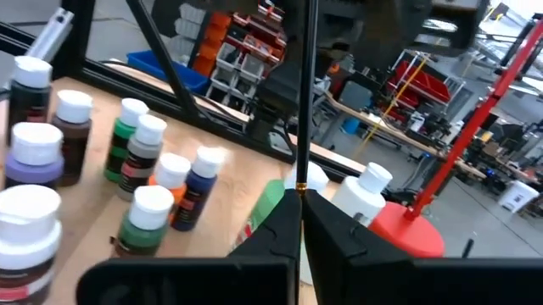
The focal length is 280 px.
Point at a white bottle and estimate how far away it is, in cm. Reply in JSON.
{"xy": [359, 200], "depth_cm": 28.0}
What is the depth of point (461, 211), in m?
3.857
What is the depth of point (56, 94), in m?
0.421
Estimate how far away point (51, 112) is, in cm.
38.0
